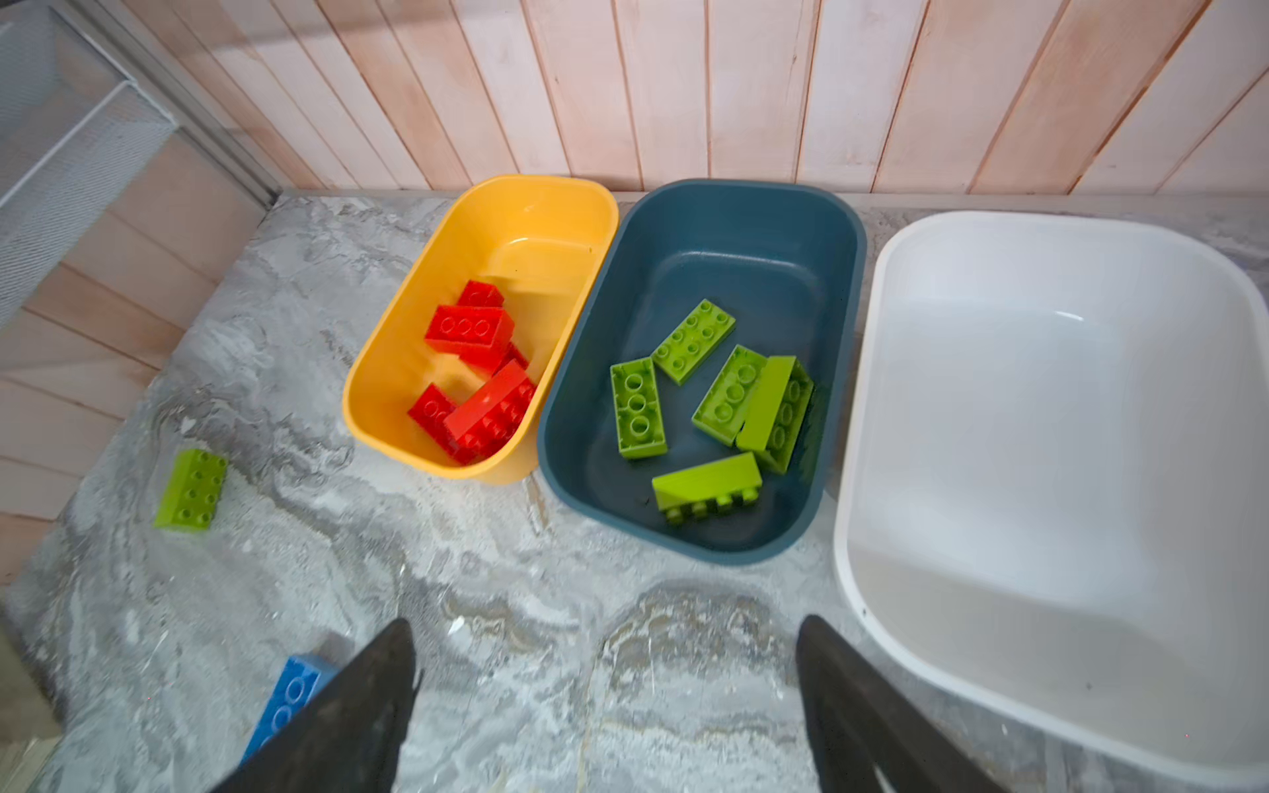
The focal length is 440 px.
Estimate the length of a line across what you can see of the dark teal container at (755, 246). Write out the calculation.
Actual span ≈ 16.8 cm
Opposite edges: (578, 322), (845, 399)
Span in pixels = √((845 − 578)² + (399 − 322)²) = 278 px
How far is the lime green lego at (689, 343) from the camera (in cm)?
32.9
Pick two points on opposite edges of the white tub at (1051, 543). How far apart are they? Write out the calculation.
Actual span ≈ 24.9 cm
Opposite edges: (1051, 216), (1051, 731)
Span in pixels = 731 − 216 = 515 px
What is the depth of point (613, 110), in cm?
41.7
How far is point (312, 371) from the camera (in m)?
0.460
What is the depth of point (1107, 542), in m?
0.239
